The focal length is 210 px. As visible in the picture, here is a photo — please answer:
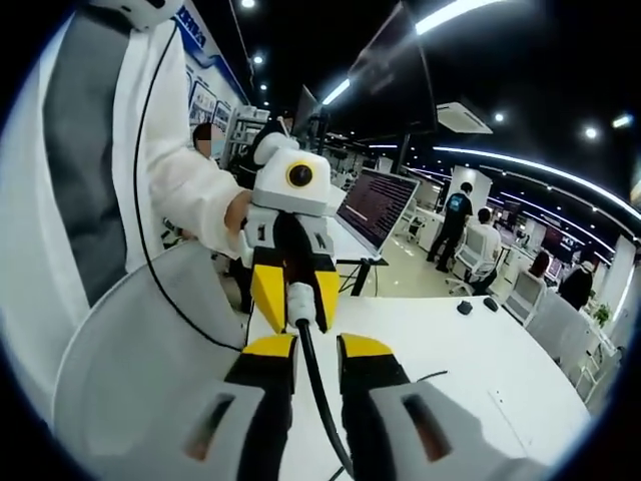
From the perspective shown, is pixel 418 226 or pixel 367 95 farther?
pixel 418 226

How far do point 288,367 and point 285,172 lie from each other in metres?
0.168

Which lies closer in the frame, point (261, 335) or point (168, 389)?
point (168, 389)

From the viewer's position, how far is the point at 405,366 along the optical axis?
0.403 m

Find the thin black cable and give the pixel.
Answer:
[312,385]

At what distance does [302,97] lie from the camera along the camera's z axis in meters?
1.131

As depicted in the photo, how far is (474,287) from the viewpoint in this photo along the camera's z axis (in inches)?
94.10

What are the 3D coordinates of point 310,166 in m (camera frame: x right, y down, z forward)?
(-0.009, -0.072, 0.194)

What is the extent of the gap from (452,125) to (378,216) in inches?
131.43

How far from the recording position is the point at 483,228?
2048mm

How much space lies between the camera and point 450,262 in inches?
120.95

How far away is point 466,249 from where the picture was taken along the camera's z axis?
2.353 metres

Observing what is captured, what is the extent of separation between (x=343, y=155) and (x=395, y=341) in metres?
4.637

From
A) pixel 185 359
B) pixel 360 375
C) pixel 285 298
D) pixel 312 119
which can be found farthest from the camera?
pixel 312 119

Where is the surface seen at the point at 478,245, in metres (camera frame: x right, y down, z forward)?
(1.988, 0.041, 2.115)

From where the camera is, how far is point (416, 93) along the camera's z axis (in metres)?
0.353

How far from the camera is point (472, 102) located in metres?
1.797

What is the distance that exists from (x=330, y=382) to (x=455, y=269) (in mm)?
3409
